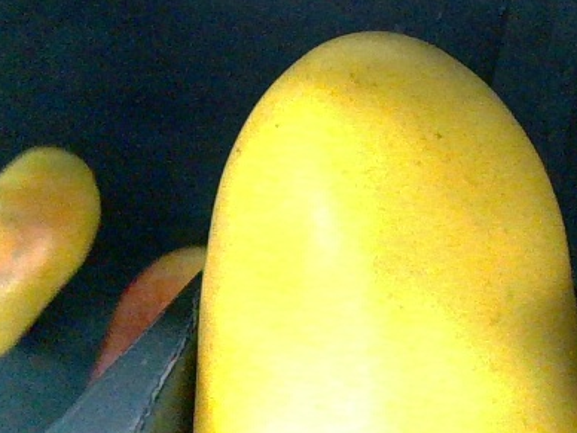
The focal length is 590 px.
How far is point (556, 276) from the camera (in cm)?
7.6
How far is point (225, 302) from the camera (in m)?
0.073
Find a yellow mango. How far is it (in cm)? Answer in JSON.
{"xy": [393, 337], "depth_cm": 6.4}
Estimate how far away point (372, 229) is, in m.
0.067
